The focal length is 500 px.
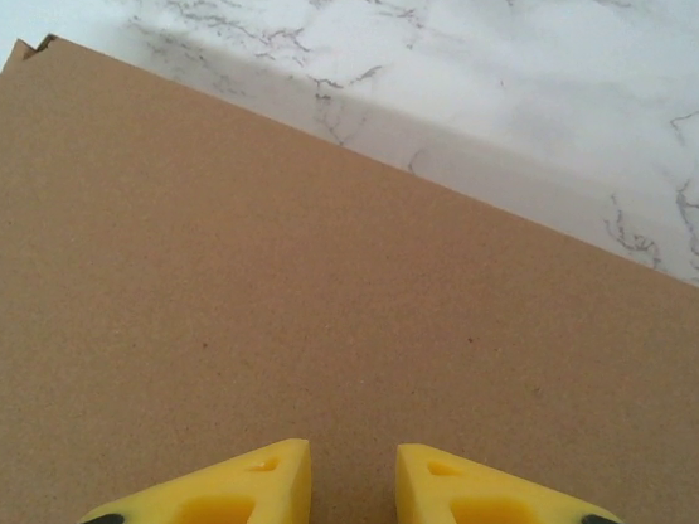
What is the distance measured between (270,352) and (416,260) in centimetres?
4.8

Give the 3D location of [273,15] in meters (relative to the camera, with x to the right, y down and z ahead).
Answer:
(-0.034, -0.109, 0.222)

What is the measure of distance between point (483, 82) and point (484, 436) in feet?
0.48

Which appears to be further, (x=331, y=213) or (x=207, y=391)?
(x=331, y=213)

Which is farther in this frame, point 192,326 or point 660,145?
point 660,145

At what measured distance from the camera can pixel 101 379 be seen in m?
0.11

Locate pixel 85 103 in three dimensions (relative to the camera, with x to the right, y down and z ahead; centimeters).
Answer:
(-8.7, -5.2, 16.4)

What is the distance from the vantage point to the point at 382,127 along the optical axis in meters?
0.21

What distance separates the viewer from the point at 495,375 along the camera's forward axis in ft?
0.39

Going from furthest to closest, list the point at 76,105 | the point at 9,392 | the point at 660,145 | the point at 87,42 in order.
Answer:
the point at 87,42, the point at 660,145, the point at 76,105, the point at 9,392

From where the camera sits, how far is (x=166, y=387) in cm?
11.3

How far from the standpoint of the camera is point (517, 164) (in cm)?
19.5

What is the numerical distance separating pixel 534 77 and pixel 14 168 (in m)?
0.19

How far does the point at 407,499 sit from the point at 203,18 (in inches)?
8.82

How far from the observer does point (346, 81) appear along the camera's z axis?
0.694 feet

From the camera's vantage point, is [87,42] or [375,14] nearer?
[375,14]

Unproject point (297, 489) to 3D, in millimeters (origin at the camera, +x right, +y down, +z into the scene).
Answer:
(-8, 36, 77)

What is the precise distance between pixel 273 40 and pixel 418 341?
0.16 meters

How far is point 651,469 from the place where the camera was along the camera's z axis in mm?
109

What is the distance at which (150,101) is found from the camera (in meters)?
0.17

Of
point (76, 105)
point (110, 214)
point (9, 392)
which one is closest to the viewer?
point (9, 392)

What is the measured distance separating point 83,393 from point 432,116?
0.16 m

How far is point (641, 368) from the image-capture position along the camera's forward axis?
0.408 ft
